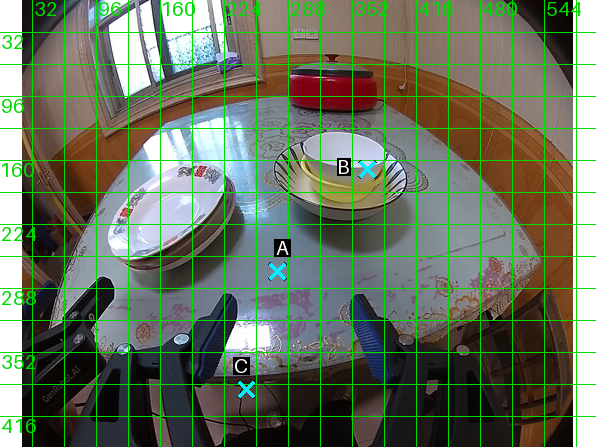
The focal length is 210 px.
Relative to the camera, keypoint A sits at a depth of 23 centimeters.
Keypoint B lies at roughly 22 centimeters from the camera.
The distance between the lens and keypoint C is 77 centimeters.
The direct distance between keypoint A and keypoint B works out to 15 centimeters.
